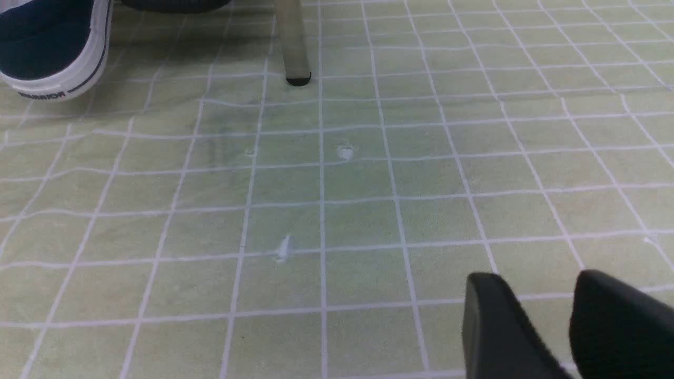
Work out how far point x=364, y=23 is from the camera's viewpoint.
a: 0.708 m b: 0.487 m c: 1.031 m
Answer: b
Does the camera see point x=188, y=105 from a shorter distance than point x=170, y=244?
a: Yes b: No
Answer: b
How far does the camera sit from point x=69, y=170?
a: 0.334 m b: 0.212 m c: 0.826 m d: 0.525 m
Answer: a
Give the depth of point x=310, y=136 relative to the camera.
a: 1.481 m b: 3.025 m c: 0.726 m d: 0.355 m
Answer: d
Range to point x=337, y=329?
a: 0.155 m b: 0.239 m c: 0.065 m d: 0.101 m
Answer: b
How far does point x=502, y=250 lie from the point of view of this shot?
a: 0.272 m b: 0.458 m
Answer: a
